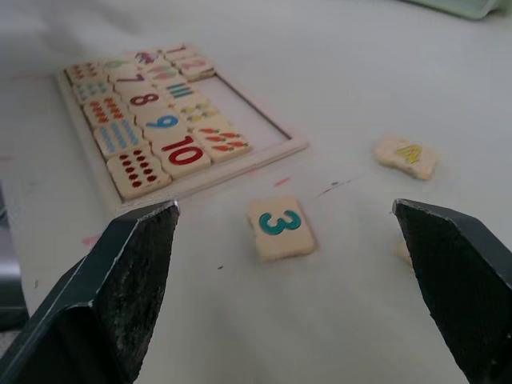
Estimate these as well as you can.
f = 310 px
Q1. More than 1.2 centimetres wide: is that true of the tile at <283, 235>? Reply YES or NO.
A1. YES

